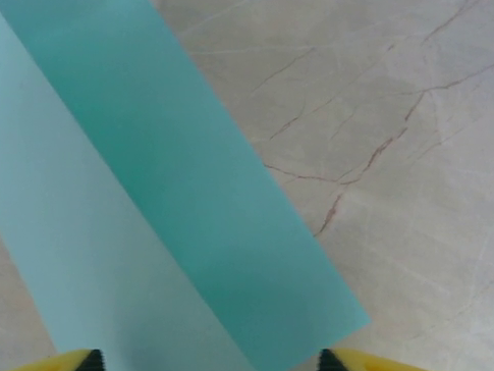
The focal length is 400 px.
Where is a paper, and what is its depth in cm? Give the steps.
Pixel: (89, 28)
Edge pixels: (126, 191), (230, 118)
Apparent size = sqrt((230 - 126)^2 + (191 - 118)^2) = 127 px
Actual size: about 4.4 cm
Distance from the camera = focal length * actual size / apparent size = 400 * 4.4 / 127 = 13.9 cm
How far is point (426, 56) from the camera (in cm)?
12.0
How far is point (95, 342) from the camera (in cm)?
13.7
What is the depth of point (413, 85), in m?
0.12
